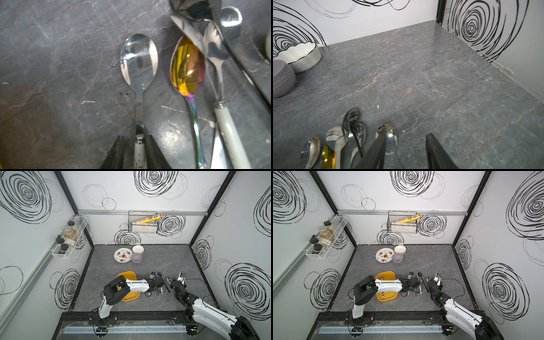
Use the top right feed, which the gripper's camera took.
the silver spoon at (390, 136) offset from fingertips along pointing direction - 59 millimeters
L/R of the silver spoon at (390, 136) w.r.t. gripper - left
